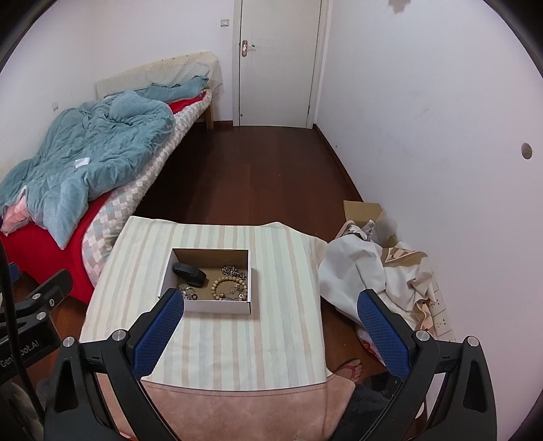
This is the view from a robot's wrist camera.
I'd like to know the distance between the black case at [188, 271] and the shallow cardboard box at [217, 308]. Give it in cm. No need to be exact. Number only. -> 10
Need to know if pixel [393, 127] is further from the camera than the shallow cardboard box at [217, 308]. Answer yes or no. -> Yes
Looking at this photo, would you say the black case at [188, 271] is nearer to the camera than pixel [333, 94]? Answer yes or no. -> Yes
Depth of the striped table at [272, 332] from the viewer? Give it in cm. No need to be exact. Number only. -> 39
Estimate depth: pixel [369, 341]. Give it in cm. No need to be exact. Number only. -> 67
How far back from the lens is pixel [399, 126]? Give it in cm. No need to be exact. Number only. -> 80
